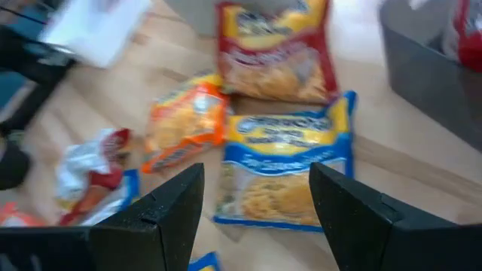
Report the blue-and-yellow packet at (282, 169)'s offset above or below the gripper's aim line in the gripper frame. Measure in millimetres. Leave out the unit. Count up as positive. -37
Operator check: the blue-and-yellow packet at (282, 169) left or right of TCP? right
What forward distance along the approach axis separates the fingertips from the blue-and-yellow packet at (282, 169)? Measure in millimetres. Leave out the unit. 76
